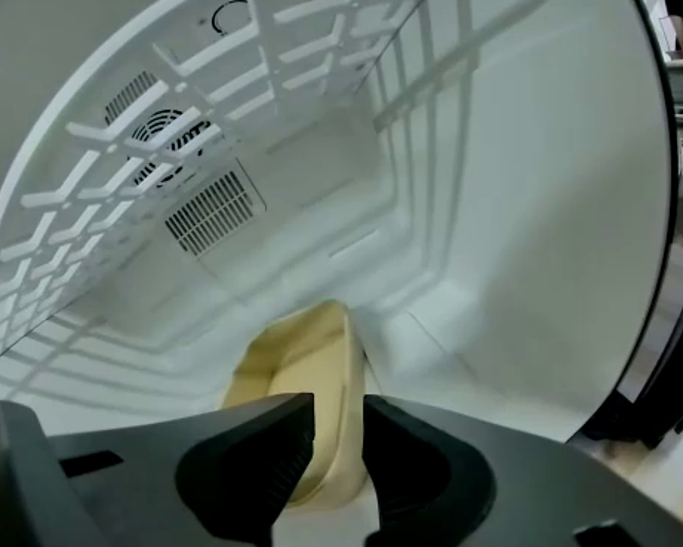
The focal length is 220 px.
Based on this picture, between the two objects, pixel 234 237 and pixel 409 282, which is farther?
pixel 409 282

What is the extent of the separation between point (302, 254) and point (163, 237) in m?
0.151

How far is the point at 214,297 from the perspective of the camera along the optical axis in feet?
0.750

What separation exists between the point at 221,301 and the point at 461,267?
0.247 metres

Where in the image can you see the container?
[300,360]

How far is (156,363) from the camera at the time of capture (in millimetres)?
225

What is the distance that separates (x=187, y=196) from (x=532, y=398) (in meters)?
0.319

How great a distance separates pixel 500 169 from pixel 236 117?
5.68 inches

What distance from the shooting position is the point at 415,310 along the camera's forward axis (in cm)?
23.1

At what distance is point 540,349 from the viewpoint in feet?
0.376

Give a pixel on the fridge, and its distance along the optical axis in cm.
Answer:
(529,212), 9.1 cm

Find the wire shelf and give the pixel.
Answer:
[234,108]

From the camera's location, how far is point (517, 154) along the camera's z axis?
80 mm

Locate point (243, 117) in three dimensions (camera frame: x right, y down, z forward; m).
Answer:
(-0.057, -0.093, 0.113)

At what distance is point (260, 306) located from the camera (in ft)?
0.794

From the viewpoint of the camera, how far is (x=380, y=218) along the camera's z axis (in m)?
0.233

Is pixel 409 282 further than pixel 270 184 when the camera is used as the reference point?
Yes

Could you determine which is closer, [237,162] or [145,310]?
[237,162]

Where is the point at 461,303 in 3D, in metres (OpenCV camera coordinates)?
(0.113, 0.027, 0.196)

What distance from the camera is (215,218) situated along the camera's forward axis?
20.5 centimetres
